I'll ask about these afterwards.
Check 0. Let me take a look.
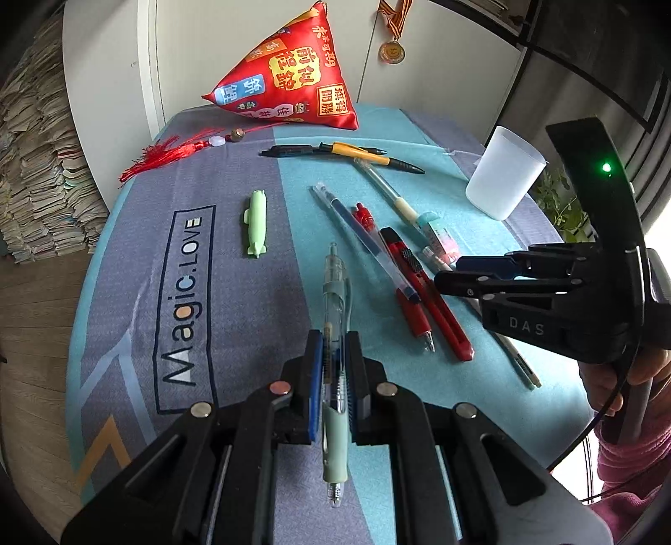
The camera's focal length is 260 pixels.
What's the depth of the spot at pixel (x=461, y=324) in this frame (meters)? 0.173
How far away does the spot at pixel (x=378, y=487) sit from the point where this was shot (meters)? 0.105
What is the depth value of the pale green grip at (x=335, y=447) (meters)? 0.092
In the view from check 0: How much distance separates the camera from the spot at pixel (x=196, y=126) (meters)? 0.287
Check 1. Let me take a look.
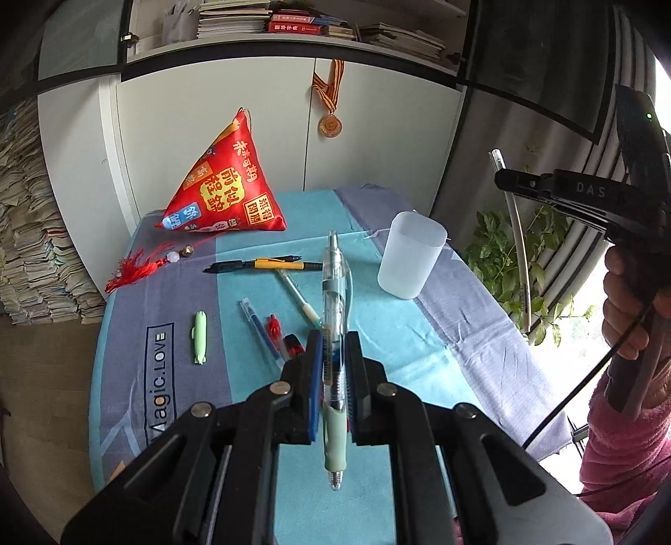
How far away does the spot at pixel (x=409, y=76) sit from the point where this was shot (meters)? 0.583
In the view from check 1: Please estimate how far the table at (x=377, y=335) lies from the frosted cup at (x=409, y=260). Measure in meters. 0.099
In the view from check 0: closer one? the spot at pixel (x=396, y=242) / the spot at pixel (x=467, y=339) spot at pixel (x=467, y=339)
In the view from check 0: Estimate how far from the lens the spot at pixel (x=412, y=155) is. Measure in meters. 0.310
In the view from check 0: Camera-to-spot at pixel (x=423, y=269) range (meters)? 0.190
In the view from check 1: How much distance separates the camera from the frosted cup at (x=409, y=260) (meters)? 0.304
